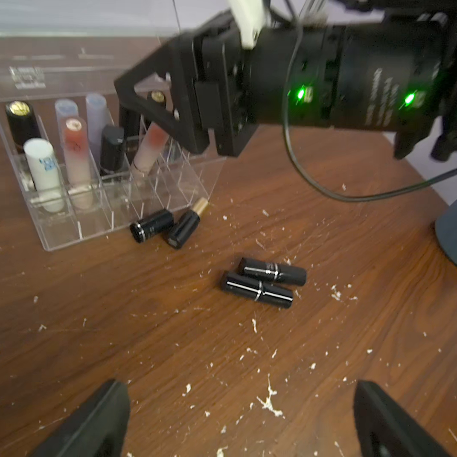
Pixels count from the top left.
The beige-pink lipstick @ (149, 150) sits 20.2 centimeters from the gripper's fingertips.
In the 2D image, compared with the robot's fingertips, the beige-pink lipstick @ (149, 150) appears higher.
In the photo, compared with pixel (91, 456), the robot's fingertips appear higher.
